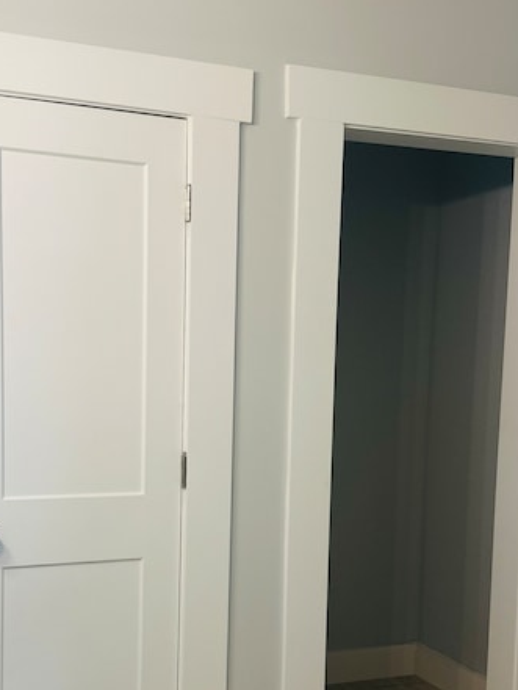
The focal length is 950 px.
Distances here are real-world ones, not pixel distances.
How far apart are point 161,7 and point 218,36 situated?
0.55ft

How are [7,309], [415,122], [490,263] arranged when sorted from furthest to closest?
[490,263] > [415,122] > [7,309]

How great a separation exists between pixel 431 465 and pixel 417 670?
2.97ft

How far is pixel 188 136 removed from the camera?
8.58ft

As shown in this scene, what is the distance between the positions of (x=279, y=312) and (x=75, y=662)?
3.69ft

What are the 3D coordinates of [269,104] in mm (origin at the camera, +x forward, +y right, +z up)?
(2706, 28, 654)

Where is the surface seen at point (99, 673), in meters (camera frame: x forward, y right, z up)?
(2.52, -0.44, -0.90)

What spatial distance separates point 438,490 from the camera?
402cm

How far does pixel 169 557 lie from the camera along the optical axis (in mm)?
2609

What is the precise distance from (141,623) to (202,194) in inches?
46.6

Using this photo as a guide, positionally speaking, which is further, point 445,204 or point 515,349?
point 445,204

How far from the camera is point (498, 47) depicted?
303 centimetres

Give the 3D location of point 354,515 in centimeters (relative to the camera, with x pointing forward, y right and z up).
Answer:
(401, 41, -72)

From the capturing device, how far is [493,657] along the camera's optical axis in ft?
10.4

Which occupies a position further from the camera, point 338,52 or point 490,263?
point 490,263

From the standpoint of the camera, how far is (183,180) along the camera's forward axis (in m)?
2.62

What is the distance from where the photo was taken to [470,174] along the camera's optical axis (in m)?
3.88

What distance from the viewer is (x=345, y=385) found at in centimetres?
399

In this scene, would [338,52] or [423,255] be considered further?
[423,255]

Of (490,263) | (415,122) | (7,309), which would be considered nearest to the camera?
(7,309)

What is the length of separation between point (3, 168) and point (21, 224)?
0.14m

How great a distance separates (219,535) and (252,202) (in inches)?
36.7

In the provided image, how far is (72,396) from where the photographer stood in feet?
8.21
